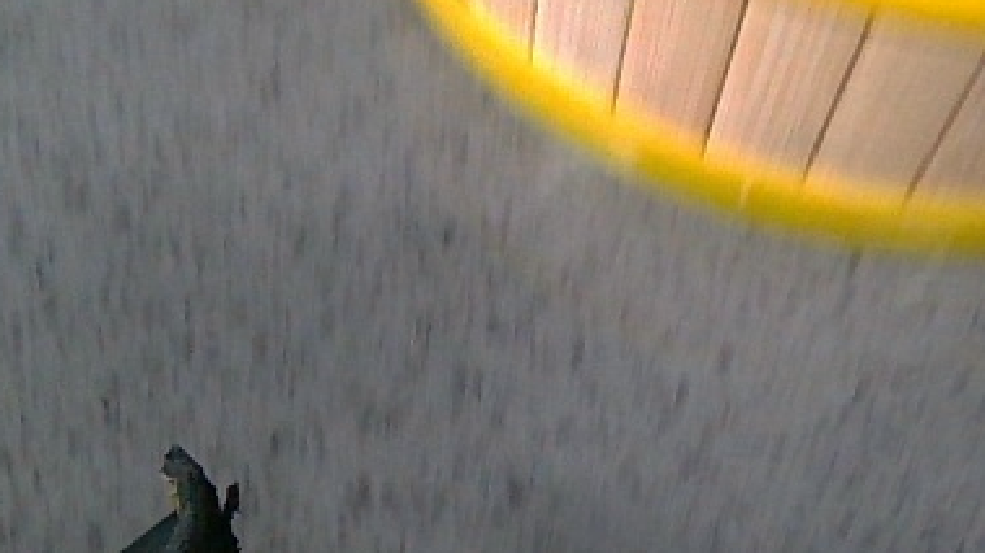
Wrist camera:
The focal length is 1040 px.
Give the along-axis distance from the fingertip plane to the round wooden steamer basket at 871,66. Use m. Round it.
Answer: About 0.08 m
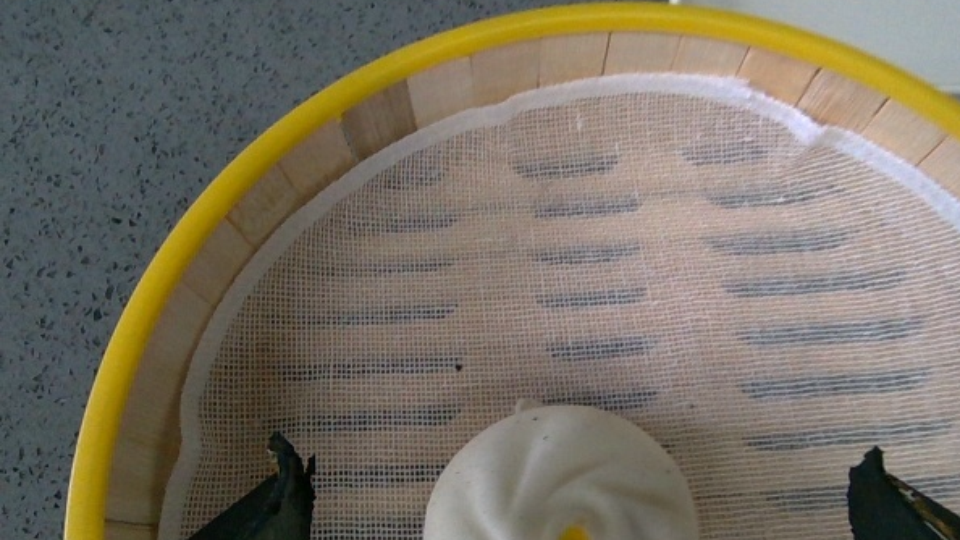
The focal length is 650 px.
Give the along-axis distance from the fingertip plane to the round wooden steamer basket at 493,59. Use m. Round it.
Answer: About 0.09 m
